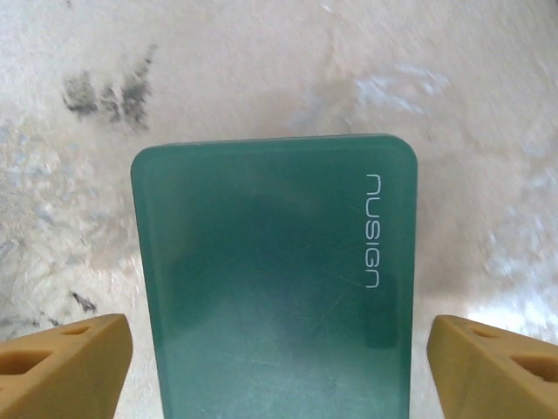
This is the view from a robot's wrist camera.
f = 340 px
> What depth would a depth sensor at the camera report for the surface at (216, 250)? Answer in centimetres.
around 8 centimetres
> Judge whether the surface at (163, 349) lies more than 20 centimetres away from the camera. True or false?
false
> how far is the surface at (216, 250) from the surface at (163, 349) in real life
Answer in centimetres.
around 3 centimetres
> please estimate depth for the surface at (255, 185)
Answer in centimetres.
around 8 centimetres
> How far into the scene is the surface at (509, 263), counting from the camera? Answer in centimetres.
around 10 centimetres
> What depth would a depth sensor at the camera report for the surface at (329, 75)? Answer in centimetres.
around 10 centimetres
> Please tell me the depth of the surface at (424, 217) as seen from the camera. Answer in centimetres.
around 10 centimetres
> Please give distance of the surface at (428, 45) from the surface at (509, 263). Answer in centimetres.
around 7 centimetres
